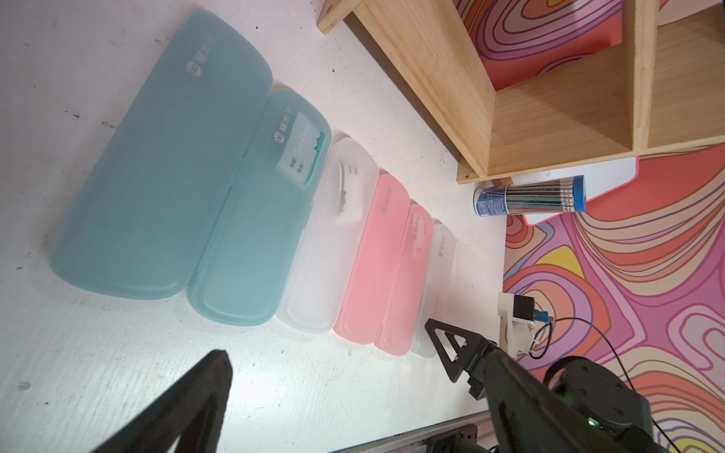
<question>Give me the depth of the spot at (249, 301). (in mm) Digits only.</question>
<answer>219</answer>
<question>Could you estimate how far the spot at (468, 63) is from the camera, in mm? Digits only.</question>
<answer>454</answer>
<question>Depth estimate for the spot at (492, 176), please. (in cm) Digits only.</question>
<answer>49.6</answer>
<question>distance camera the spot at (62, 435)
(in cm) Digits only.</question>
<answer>15.5</answer>
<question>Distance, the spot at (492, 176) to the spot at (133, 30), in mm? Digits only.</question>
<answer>525</answer>
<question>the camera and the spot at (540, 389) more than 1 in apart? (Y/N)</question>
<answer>Y</answer>
